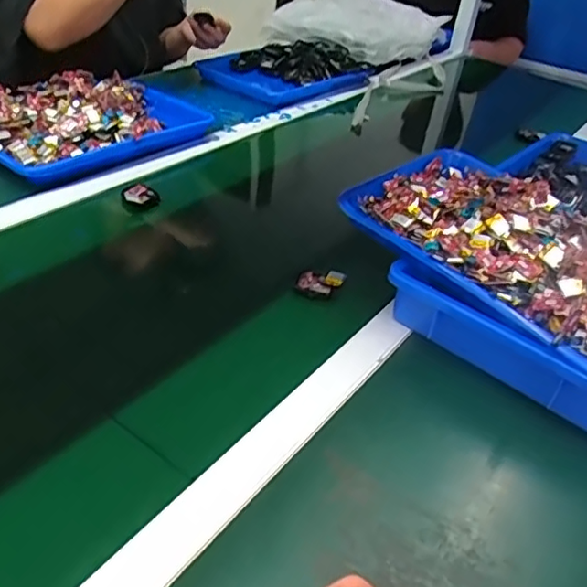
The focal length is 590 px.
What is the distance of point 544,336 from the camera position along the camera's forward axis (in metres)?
0.497

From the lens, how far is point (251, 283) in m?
1.942

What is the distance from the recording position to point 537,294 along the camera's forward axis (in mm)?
521

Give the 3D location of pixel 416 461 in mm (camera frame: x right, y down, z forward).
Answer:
(100, 136, 480)

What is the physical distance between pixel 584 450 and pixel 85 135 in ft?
2.415

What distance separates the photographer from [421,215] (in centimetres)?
60.3

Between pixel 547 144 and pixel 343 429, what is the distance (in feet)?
2.433

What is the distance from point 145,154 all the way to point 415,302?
0.475 m

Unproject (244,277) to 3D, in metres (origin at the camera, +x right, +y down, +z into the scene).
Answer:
(-0.161, -0.053, 1.957)

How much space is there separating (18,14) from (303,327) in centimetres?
72.6

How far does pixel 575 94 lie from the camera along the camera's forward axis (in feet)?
4.884

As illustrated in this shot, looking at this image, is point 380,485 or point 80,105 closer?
point 380,485

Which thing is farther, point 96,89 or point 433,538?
point 96,89

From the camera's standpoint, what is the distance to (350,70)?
118.5 cm

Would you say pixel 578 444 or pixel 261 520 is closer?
pixel 261 520

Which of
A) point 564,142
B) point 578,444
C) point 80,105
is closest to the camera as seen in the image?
point 578,444

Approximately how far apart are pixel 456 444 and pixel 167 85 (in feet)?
3.325

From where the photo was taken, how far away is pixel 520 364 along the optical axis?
0.526 m

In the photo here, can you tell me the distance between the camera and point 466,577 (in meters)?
0.403

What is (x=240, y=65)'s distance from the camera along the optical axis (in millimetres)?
1246

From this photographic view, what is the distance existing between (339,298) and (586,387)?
0.838ft

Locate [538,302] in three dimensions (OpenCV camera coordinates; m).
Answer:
(0.217, 0.008, 0.522)

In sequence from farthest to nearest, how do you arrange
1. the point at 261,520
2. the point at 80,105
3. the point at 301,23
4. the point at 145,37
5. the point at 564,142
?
the point at 301,23 > the point at 145,37 > the point at 564,142 > the point at 80,105 > the point at 261,520
